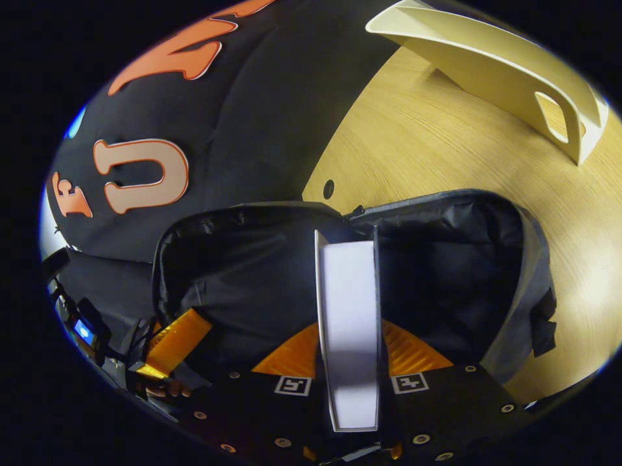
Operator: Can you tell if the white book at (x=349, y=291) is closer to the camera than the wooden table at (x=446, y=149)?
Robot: yes
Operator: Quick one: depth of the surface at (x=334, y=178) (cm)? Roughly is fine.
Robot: about 51 cm
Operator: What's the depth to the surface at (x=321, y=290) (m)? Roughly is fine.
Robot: about 0.12 m
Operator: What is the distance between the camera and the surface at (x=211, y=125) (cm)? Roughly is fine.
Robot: about 37 cm
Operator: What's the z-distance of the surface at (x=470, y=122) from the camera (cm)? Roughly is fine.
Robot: about 18 cm
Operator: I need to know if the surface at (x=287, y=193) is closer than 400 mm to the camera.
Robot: no
